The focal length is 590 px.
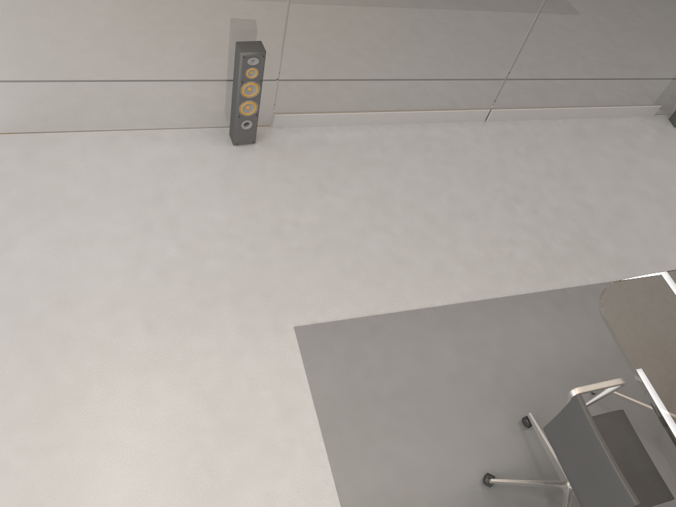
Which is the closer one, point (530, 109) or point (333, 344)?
point (333, 344)

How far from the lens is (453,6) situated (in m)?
3.66

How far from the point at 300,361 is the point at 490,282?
1327mm

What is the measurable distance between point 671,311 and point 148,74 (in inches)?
121

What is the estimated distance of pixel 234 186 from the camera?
12.0ft

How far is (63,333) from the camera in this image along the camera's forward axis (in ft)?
9.33

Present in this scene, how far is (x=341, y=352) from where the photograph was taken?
3083mm

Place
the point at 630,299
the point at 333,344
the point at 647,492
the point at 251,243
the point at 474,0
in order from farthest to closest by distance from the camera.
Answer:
the point at 474,0
the point at 251,243
the point at 333,344
the point at 630,299
the point at 647,492

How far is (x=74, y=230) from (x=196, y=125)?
1104mm

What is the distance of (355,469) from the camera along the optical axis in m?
2.72

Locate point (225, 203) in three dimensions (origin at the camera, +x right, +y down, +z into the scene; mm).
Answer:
(-682, -302, 3549)

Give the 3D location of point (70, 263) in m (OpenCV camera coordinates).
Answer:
(-1.41, 0.05, 3.09)

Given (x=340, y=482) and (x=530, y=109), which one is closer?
(x=340, y=482)

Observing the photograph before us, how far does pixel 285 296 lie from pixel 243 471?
0.97 m

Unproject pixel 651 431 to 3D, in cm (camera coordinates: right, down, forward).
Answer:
(169, 96, 317)

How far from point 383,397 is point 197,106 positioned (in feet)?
7.11

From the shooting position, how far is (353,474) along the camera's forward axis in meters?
2.71

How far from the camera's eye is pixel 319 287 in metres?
3.31

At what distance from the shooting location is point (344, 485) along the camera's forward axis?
2.67 m

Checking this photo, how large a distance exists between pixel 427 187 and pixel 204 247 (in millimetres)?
1580

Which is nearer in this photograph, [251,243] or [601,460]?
[601,460]

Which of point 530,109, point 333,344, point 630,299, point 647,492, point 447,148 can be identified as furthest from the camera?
point 530,109

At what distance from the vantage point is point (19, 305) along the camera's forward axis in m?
2.89
